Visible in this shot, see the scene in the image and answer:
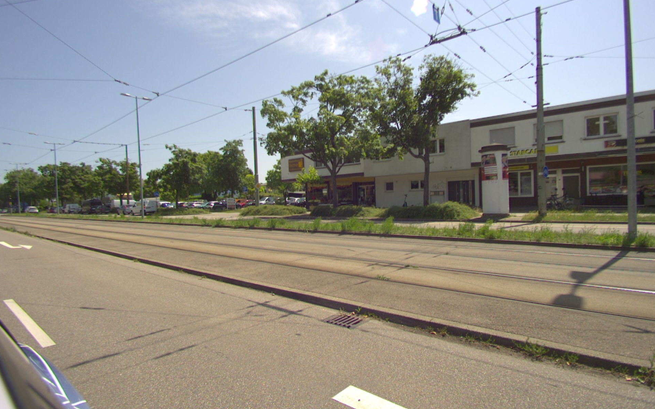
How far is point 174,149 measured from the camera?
4755 cm

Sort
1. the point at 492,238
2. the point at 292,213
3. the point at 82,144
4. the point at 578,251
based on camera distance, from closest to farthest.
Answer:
1. the point at 578,251
2. the point at 492,238
3. the point at 82,144
4. the point at 292,213

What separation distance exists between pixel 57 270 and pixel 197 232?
9.46m

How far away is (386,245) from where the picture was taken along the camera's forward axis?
10.4 metres

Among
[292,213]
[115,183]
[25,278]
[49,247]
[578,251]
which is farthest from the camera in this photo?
[115,183]

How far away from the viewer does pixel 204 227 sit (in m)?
19.9

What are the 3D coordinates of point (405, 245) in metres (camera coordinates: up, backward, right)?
(-1.20, -10.39, 2.37)

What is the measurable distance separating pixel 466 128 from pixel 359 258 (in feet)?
73.0

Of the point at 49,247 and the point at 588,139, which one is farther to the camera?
the point at 588,139

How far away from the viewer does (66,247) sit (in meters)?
13.5

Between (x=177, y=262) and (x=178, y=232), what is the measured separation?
9.96 metres

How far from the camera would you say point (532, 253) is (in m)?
8.25

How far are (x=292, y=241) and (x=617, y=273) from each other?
29.0 ft

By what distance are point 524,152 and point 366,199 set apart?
14818mm

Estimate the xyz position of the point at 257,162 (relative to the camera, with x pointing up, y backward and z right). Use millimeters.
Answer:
(4088, -33942, -6977)

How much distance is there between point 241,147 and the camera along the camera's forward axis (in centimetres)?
4805

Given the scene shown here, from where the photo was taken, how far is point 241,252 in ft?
33.3

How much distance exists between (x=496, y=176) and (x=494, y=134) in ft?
26.2

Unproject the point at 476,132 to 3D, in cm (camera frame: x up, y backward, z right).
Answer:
(542, -2669, 1155)

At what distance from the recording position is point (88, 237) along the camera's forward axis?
55.1ft

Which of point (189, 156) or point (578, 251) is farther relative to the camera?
point (189, 156)

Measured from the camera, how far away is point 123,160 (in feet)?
194

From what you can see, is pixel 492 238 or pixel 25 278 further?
pixel 492 238
